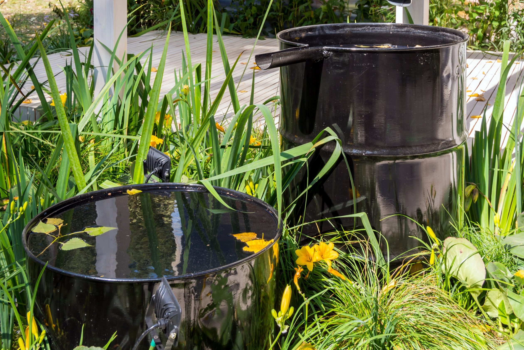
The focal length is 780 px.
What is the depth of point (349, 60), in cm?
196.0
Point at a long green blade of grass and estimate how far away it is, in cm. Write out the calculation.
Position in the image: (63, 122)
Edges: (38, 37), (81, 187)
Span in pixels = sqrt((81 - 38)**2 + (187 - 37)**2) = 156 px
Real span ~ 39.1 cm
Depth = focal length * real span / span in pixels = 780 * 39.1 / 156 = 195.5 cm
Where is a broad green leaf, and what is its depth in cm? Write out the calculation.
Position in the image: (465, 263)
Edges: (449, 237), (481, 292)
Span in pixels = sqrt((481 - 449)**2 + (292 - 237)**2) = 64 px
Real span ~ 16.7 cm
Depth = focal length * real span / span in pixels = 780 * 16.7 / 64 = 203.5 cm
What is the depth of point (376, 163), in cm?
201.2
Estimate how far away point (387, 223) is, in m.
2.067
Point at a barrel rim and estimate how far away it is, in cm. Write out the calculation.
Position in the image: (148, 188)
Edges: (22, 234), (282, 222)
Span in pixels = sqrt((282 - 22)**2 + (234 - 222)**2) = 260 px
Real span ~ 59.6 cm
Depth = focal length * real span / span in pixels = 780 * 59.6 / 260 = 178.8 cm
